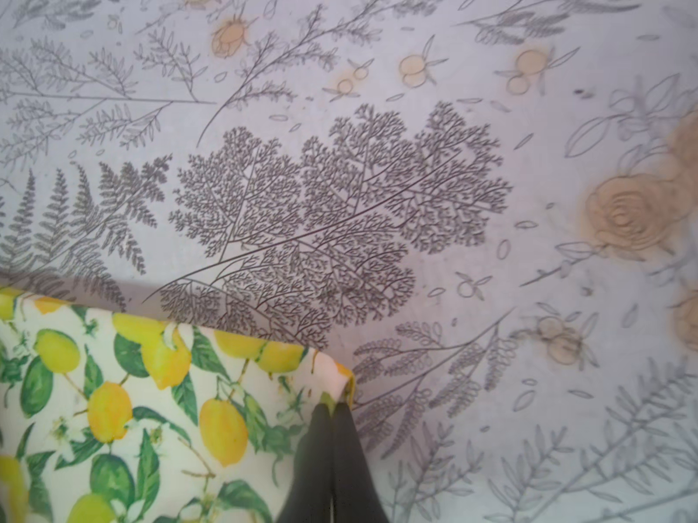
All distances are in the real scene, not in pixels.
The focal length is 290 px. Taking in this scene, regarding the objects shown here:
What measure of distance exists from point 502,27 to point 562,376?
13.8 centimetres

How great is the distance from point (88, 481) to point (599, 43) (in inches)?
10.78

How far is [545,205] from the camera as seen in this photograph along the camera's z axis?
120 mm

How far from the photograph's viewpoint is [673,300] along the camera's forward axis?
0.110m

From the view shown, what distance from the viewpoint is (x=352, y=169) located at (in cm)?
13.0

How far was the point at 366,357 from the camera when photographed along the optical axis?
11.7 cm

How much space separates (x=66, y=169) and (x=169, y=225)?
0.070 meters

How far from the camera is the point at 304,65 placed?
14.1 cm

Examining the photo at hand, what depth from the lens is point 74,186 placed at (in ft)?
0.470

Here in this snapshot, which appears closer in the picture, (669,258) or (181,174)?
(669,258)

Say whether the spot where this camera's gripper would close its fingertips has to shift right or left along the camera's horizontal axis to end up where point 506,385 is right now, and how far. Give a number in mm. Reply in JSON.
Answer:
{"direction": "right", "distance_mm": 62}

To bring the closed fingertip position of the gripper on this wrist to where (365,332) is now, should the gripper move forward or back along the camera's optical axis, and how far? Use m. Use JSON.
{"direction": "forward", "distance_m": 0.023}

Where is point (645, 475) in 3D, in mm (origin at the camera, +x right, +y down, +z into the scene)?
(97, 66, 103)

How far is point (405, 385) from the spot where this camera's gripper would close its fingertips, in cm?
3.2

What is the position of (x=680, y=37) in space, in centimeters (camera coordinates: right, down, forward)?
(13.3, -8.4, 12.4)

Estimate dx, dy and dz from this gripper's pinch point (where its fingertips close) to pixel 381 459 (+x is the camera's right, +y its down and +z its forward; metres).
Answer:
(0.016, 0.020, 0.015)

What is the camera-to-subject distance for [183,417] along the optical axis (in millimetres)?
115

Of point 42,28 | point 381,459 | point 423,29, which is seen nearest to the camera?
point 381,459

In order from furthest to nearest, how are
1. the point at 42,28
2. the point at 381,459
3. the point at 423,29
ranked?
the point at 42,28 → the point at 423,29 → the point at 381,459

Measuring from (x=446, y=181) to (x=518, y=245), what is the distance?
1.42 inches

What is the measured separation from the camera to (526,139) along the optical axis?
0.124m

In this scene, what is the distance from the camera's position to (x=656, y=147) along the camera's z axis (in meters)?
0.119

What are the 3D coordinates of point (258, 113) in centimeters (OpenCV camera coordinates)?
(-4.4, -6.7, 13.9)

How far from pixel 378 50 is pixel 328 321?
119mm

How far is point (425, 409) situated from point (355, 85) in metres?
0.133
